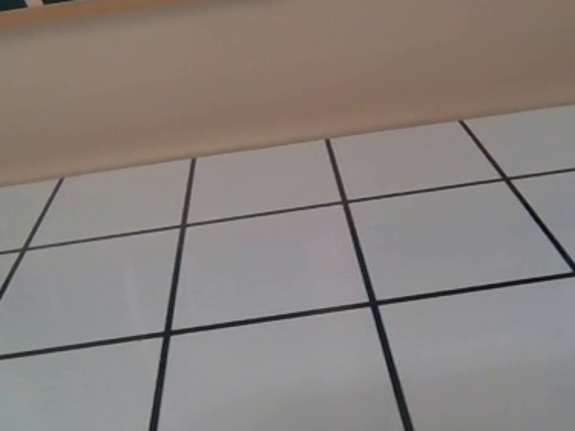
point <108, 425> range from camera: 24.2 centimeters.
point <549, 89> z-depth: 49.4 centimeters.
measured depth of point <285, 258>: 33.0 centimeters.
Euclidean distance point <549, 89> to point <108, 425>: 42.3 centimeters.
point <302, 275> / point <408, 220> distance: 7.5 centimeters.
